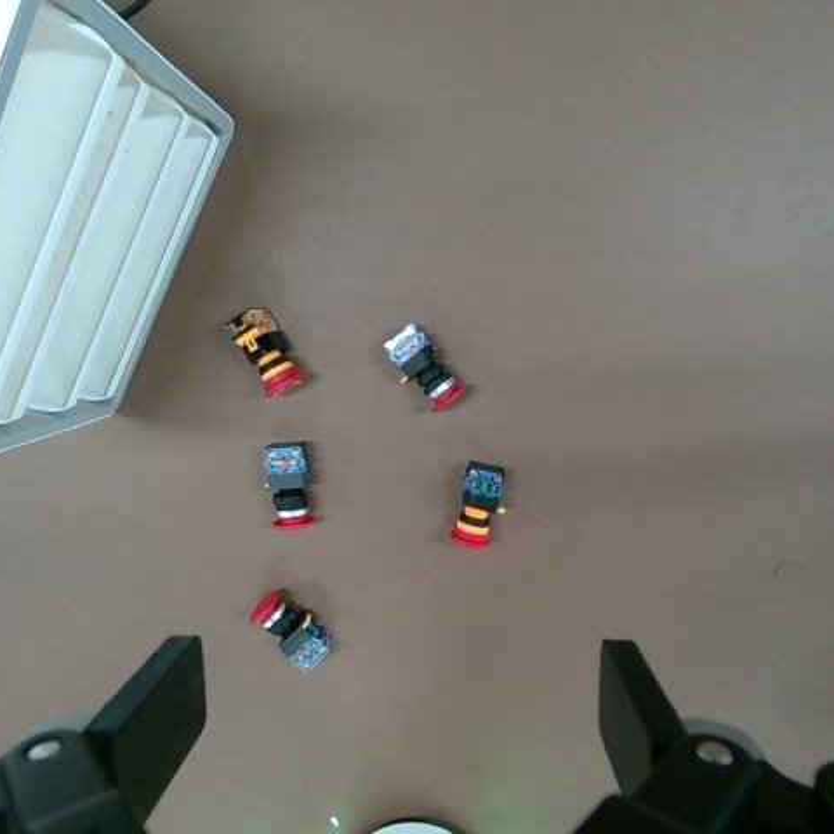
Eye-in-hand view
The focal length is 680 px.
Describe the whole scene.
Five small parts with red caps and circuit-board-like ends lie scattered on a plain brownish-grey surface. A pale bin with white dividers sits at the upper left. Two black gripper fingers reach in from the bottom corners.

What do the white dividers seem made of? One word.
Plastic

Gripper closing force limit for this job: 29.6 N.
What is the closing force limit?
29.6 N

right shift needed to reach the white slotted rack at <47, 244>?
no

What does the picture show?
A gripper's view of five small electronic-looking parts on a brownish surface, next to a bin with white dividers.

how far forward must the claw go to be level with the white slotted rack at <47, 244>
Use cm.
25.7 cm

